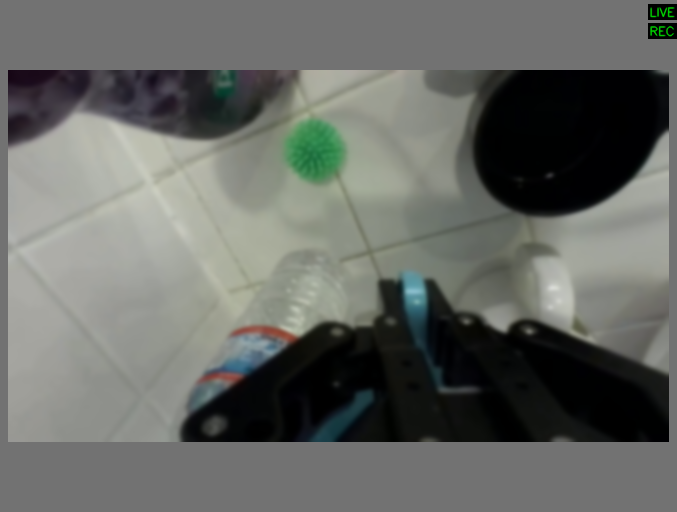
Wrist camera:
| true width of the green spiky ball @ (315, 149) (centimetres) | 3.9 |
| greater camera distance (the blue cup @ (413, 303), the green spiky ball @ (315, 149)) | green spiky ball |
